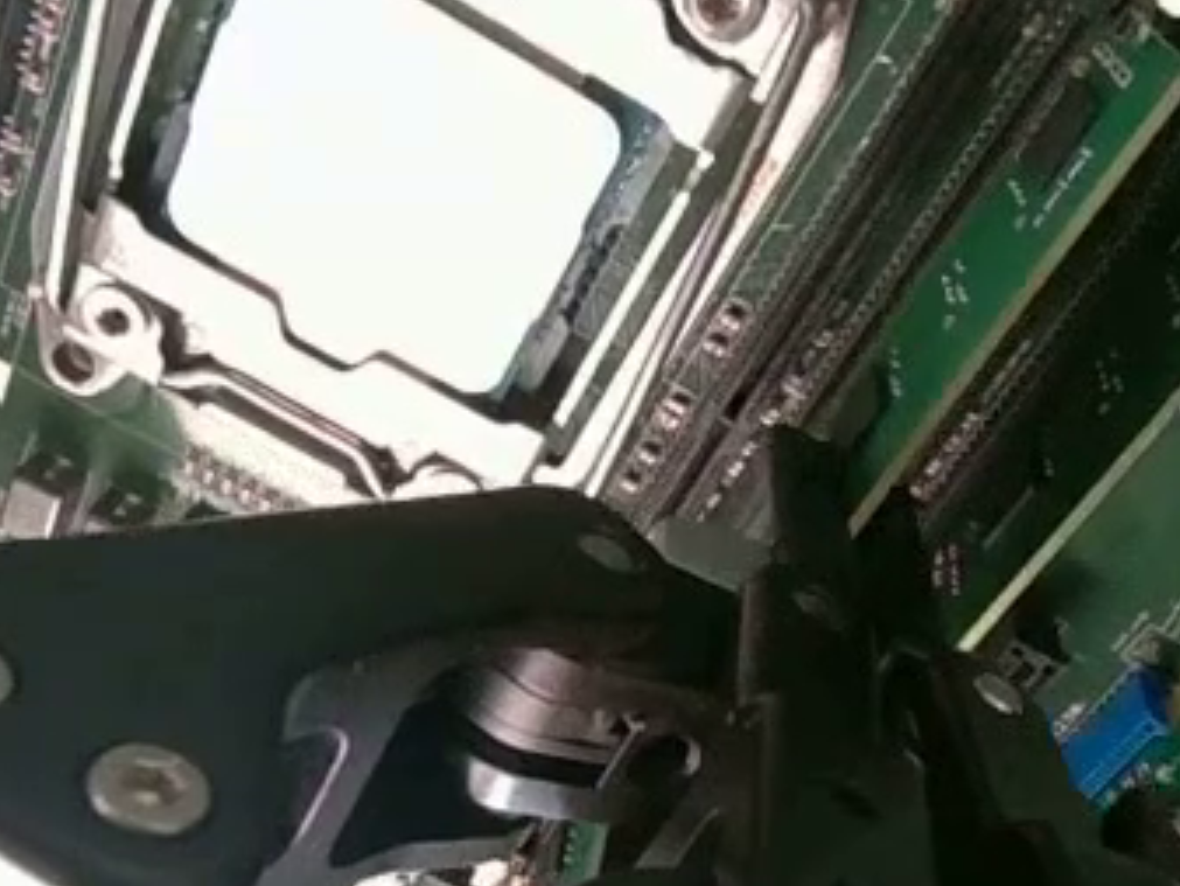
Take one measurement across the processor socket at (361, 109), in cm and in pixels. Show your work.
Physical span ≈ 7.7 cm
Edge pixels: (90, 36), (759, 218)
Apparent span = √((759 - 90)² + (218 - 36)²) = 693 px
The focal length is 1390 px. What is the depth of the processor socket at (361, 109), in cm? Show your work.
Distance = focal length · physical span / apparent span = 1390 · 7.7 / 693 = 15.4 cm
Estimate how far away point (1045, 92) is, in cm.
14.5
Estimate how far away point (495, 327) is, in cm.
16.2
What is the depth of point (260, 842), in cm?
7.6
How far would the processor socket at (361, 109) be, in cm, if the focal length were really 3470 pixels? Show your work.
Distance = focal length · physical span / apparent span = 3470 · 7.7 / 693 = 38.6 cm
